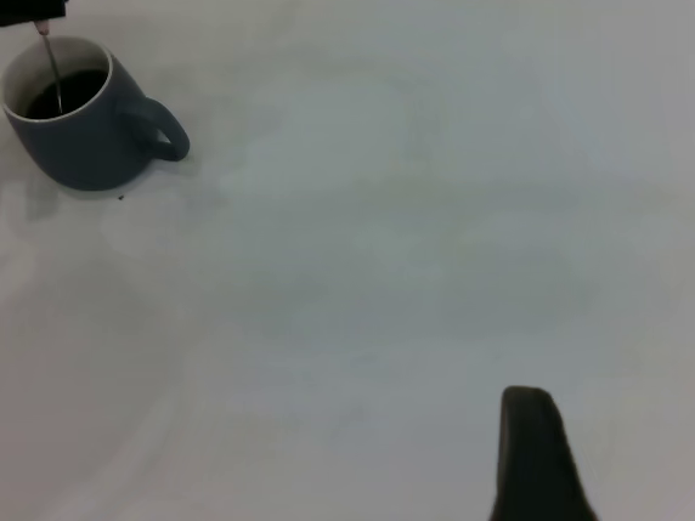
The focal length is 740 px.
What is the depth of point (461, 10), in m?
0.636
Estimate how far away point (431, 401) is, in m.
0.473
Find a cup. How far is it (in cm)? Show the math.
Position in the image: (79, 143)
Edges: (40, 167), (131, 76)
Size in pixels = sqrt((131 - 40)^2 + (167 - 76)^2) = 129 px
Real size: about 9.3 cm
Distance = focal length * real size / size in pixels = 740 * 9.3 / 129 = 53.3 cm
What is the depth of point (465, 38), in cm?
62.0
